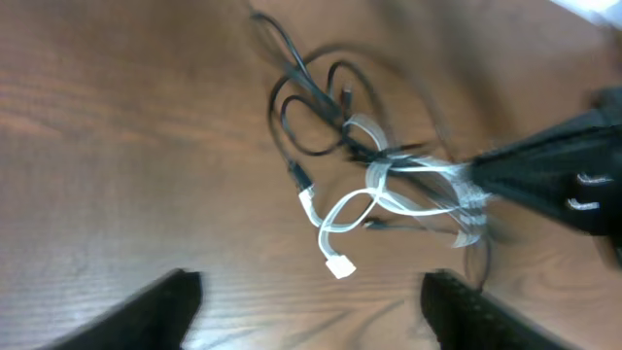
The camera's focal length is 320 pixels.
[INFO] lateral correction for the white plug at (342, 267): right
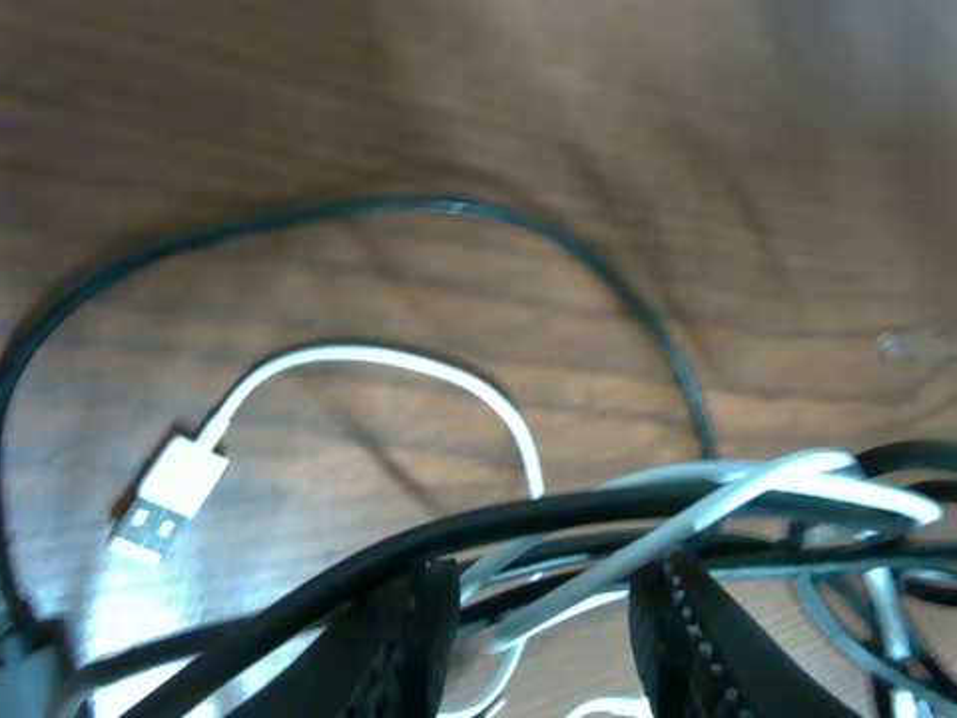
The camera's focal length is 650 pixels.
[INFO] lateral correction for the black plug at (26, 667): left
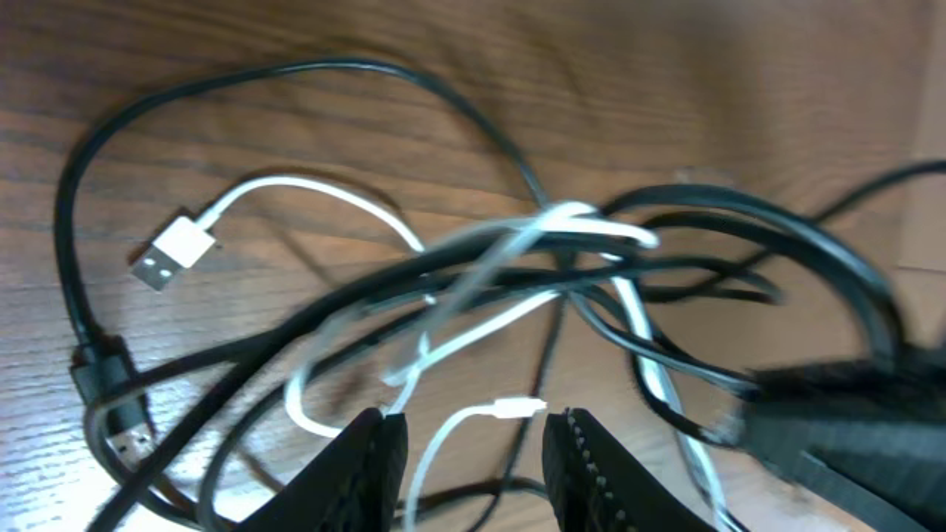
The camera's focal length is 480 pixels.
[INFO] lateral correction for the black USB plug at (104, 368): left
